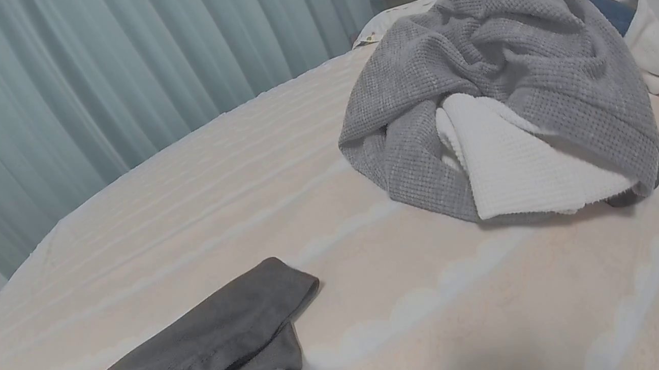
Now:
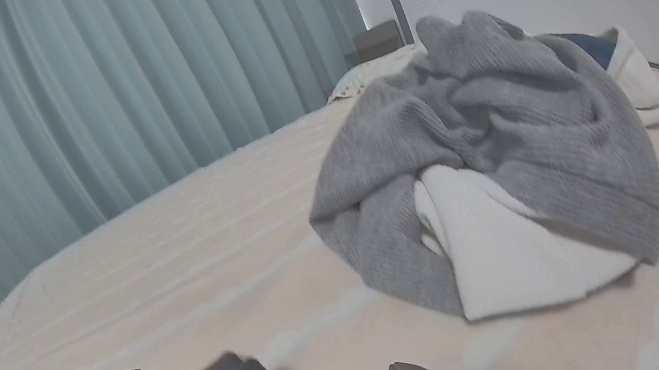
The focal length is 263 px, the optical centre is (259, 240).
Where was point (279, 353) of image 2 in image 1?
[313, 254]
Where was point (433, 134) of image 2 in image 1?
[453, 66]
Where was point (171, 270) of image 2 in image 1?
[205, 200]
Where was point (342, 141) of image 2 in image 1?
[370, 72]
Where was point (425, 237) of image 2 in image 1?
[445, 157]
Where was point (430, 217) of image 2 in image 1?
[449, 135]
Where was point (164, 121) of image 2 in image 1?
[185, 69]
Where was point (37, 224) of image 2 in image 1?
[62, 178]
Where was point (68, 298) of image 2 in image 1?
[102, 237]
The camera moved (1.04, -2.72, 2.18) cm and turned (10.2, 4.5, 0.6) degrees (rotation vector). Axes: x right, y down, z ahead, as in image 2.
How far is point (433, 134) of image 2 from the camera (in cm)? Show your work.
In image 1: (453, 66)
Lens distortion: too large to triangulate
Estimated depth ≈ 13.8 cm
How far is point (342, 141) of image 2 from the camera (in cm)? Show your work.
In image 1: (370, 72)
Lens distortion: too large to triangulate
Estimated depth ≈ 18.9 cm
